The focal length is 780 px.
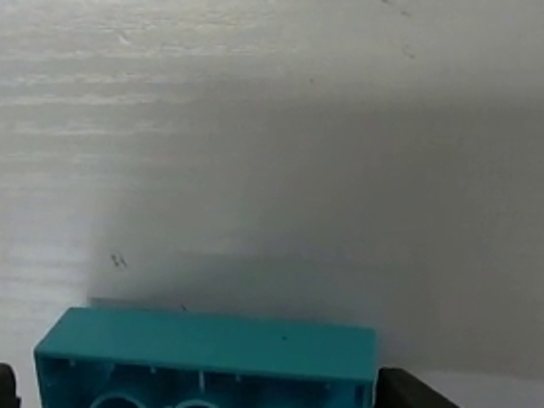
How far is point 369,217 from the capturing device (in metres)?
0.146

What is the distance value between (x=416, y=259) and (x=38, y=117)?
0.077 m

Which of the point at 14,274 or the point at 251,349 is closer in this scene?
the point at 251,349

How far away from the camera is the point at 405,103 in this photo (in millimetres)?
138

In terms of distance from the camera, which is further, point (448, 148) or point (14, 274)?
point (14, 274)

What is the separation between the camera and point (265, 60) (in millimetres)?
140

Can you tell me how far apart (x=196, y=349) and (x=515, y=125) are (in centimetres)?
6.8

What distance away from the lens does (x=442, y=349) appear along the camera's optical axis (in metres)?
0.153

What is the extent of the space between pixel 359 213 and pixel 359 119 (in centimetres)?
1.8

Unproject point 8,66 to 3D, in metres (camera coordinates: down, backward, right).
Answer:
(-0.026, -0.147, -0.050)

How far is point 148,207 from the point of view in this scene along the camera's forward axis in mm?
152

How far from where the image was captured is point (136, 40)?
142 mm

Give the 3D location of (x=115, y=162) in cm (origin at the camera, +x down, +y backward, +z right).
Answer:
(-0.8, -15.0, -3.1)

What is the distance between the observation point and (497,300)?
0.485 feet

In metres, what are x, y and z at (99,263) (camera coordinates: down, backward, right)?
(0.012, -0.158, -0.036)

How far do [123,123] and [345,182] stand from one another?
4.3 cm

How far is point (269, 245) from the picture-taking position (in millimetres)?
151

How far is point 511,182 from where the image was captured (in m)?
0.140

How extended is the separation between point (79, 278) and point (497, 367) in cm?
8.7

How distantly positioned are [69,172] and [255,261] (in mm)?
41
